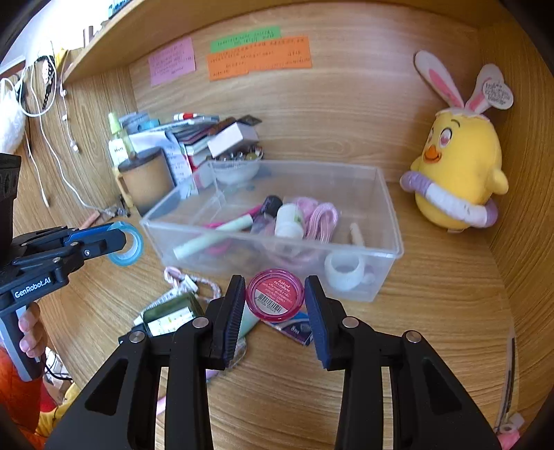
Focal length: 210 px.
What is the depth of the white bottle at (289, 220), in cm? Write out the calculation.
Actual size ≈ 2.8 cm
Endpoints: (276, 219), (303, 222)
Size in the image = √((303 - 276)² + (222 - 219)²) = 27 px
Distance from the camera = focal length · actual size / size in the image = 210 · 2.8 / 27 = 21.8 cm
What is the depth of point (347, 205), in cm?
29.7
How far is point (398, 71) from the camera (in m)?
0.23
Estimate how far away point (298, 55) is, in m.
0.28
